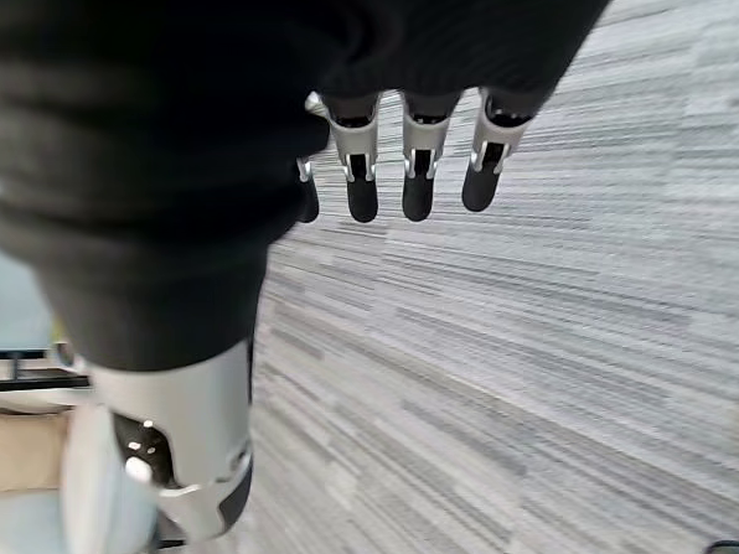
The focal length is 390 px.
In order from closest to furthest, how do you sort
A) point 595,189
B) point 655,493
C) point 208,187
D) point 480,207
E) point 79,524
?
point 208,187, point 480,207, point 655,493, point 595,189, point 79,524

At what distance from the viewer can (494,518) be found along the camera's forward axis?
635 millimetres

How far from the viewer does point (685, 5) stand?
21.53 inches

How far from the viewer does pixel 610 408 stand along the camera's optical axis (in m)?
0.549

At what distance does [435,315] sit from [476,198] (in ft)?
1.984

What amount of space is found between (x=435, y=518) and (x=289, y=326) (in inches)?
24.25

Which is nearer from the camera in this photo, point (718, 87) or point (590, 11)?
point (590, 11)

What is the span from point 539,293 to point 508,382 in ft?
0.508

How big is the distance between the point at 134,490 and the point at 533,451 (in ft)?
4.248

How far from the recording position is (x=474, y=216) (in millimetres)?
741

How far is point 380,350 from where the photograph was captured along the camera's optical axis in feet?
2.821

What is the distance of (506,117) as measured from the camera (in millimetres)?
113

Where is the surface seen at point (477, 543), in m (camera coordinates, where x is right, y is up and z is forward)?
(0.182, -0.447, 0.646)

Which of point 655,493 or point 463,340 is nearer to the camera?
point 655,493

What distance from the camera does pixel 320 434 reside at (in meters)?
0.960

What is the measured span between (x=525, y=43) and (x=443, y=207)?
2.437ft

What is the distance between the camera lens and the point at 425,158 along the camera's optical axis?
0.148 m

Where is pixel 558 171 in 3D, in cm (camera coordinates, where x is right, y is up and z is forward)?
(29.9, 16.6, 64.4)

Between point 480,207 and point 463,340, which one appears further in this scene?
point 463,340

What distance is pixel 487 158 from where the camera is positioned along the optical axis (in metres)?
0.145

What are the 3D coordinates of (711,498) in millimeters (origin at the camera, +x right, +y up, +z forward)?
(399, -260, 461)

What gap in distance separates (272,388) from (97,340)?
45.69 inches

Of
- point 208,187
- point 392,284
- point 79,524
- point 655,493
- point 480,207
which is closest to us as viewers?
point 208,187
